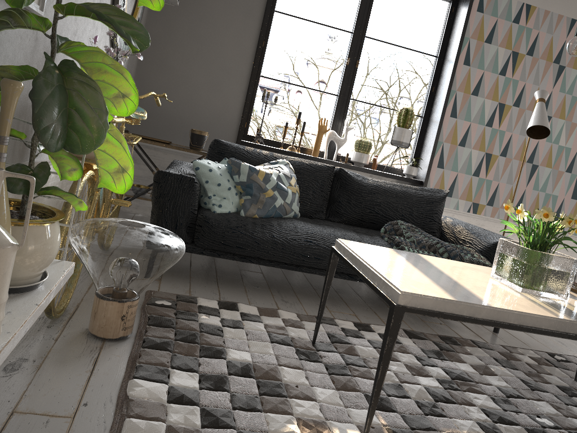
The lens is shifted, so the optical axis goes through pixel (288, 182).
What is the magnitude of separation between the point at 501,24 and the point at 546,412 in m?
3.64

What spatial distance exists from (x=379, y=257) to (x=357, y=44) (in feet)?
10.1

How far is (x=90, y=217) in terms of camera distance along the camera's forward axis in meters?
2.03

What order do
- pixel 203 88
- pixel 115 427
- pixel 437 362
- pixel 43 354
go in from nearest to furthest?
pixel 115 427, pixel 43 354, pixel 437 362, pixel 203 88

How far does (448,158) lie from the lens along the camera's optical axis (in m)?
4.71

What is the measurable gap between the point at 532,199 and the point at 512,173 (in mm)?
356

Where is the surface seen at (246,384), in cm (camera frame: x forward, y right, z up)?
(175, -15, -71)

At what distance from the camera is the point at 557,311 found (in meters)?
1.76

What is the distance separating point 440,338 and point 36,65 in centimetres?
235

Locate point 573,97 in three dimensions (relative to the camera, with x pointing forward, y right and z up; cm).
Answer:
(488, 279, 83)

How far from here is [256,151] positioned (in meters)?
3.33

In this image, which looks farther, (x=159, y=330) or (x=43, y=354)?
(x=159, y=330)

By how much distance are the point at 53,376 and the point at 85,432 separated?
0.30 meters

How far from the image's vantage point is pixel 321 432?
1559 millimetres

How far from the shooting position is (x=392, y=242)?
3059 millimetres

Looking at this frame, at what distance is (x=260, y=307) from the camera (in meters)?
2.55

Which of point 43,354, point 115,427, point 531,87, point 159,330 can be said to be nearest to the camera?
point 115,427

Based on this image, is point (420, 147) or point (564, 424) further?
point (420, 147)

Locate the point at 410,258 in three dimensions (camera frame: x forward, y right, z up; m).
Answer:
(2.14, 0.52, -0.33)

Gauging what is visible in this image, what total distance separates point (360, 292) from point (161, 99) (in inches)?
88.8

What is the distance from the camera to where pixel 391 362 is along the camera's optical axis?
2.24m

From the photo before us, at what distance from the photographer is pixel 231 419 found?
152 centimetres

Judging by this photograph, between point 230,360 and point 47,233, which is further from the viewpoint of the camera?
point 230,360
